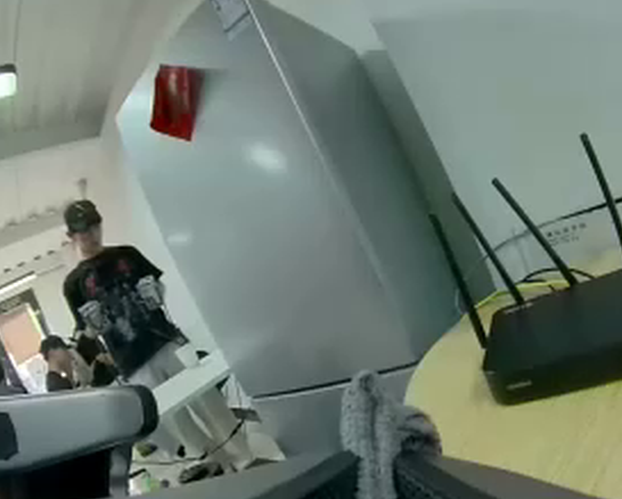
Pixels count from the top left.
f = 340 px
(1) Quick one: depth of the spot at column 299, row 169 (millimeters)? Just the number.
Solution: 604
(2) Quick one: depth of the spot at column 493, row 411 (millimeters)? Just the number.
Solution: 290
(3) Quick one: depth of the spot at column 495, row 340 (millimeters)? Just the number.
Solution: 345
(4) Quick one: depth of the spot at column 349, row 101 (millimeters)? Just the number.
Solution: 791
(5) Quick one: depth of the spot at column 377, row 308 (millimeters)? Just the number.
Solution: 583
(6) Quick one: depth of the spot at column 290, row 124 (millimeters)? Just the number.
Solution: 592
